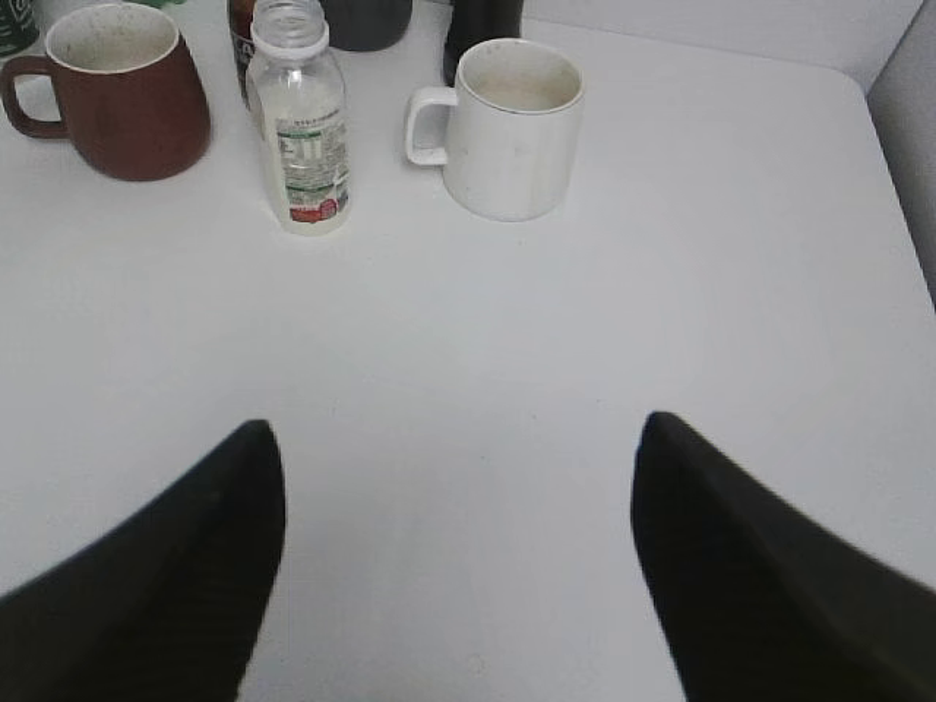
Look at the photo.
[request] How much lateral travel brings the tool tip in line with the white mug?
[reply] Right: 1.3 inches.
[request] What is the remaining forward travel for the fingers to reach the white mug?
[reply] About 13.8 inches.
